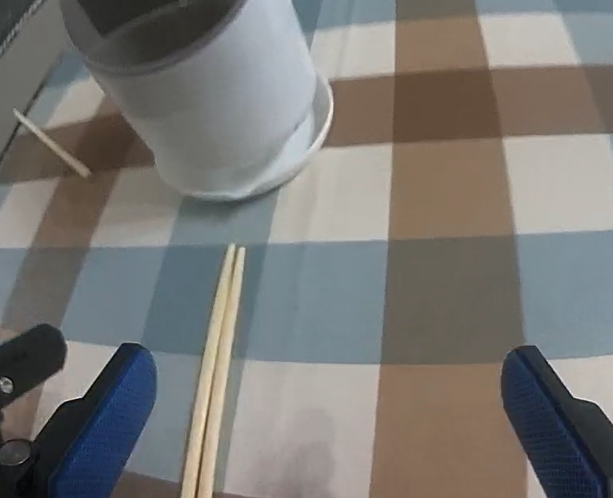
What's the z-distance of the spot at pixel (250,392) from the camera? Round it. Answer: Approximately 22 centimetres.
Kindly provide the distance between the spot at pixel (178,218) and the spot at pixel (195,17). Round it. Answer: Approximately 12 centimetres.
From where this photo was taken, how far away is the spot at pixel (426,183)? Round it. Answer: Approximately 25 centimetres.
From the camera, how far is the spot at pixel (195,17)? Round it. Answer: Approximately 20 centimetres.
